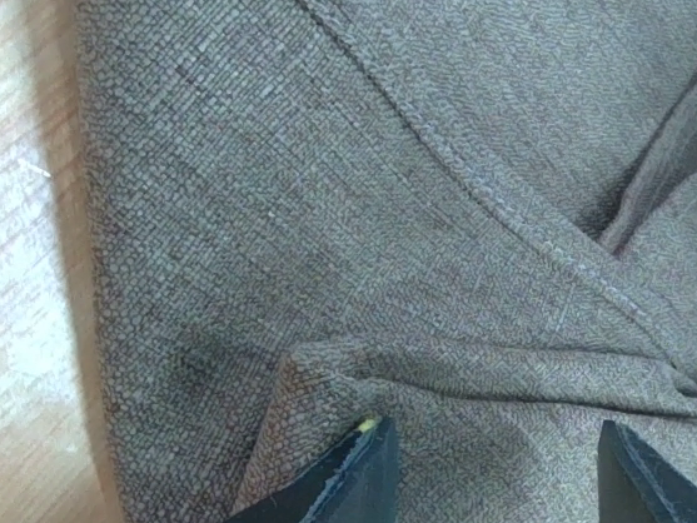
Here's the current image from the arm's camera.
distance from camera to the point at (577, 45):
200 millimeters
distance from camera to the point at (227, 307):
145 millimeters
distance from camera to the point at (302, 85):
157 millimeters
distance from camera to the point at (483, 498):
159 millimeters
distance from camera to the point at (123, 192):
136 millimeters
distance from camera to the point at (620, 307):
185 millimeters
